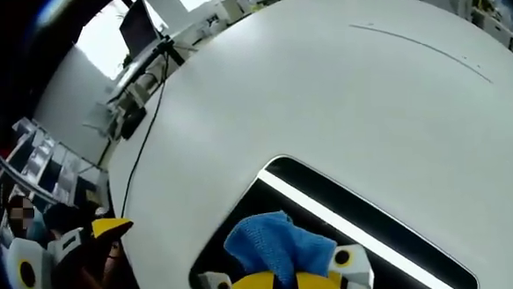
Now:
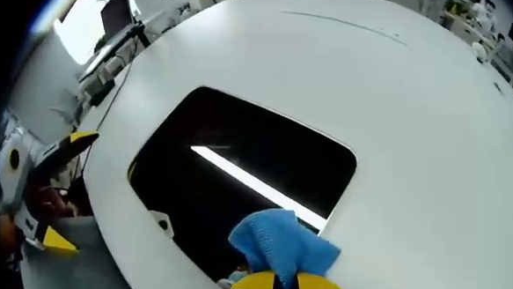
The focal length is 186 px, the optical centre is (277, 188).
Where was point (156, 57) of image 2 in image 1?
[191, 81]
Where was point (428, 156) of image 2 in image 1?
out of view
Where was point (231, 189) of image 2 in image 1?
out of view
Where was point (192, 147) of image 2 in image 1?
hidden
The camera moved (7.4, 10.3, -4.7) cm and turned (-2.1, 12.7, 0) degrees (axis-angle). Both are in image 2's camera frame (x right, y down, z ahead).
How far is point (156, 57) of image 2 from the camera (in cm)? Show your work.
Same point in image 1: (191, 81)
Lens distortion: too large to triangulate
Depth ~ 31.2 cm
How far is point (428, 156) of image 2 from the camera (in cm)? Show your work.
Same point in image 1: out of view, so can't triangulate
Depth ~ 14.6 cm
